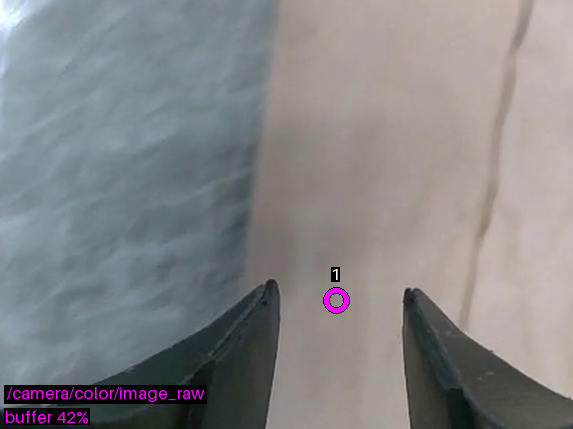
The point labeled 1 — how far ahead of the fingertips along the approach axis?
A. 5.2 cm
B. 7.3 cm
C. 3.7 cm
A

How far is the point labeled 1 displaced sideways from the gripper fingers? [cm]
left 0.6 cm

